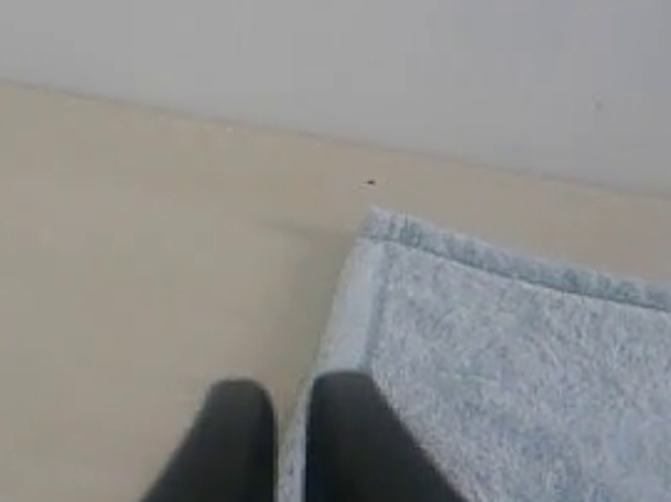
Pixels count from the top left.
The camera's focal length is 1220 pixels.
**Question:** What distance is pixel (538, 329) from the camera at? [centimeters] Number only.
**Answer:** 54.0

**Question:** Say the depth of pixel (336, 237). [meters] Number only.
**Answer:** 0.597

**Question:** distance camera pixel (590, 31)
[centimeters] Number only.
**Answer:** 65.6

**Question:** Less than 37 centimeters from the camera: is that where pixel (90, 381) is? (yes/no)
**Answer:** no

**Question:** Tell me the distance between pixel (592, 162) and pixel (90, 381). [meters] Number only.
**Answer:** 0.347

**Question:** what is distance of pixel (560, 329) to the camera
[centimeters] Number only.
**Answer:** 54.3

